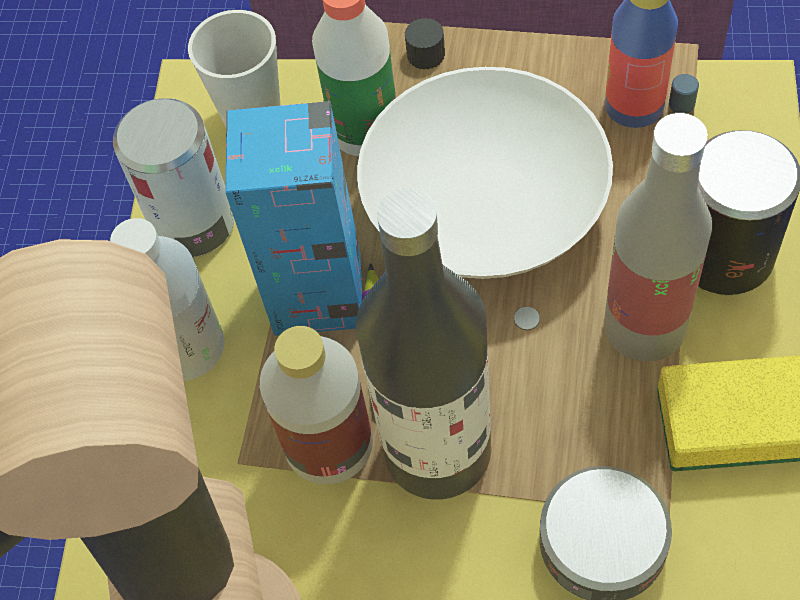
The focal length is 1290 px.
The coin near column 526, row 318 lies at roughly 37 in from the camera.
Looking through the camera, the can near column 174, row 173 is about 36 in away.
The distance from the camera to the box near column 294, row 214 comes out to 32 in.
Taking depth into account, the box near column 294, row 214 and the can near column 174, row 173 are 5 in apart.
Between the bottle near column 353, row 68 and the spot at pixel column 111, row 168, the lens is nearest to the bottle near column 353, row 68.
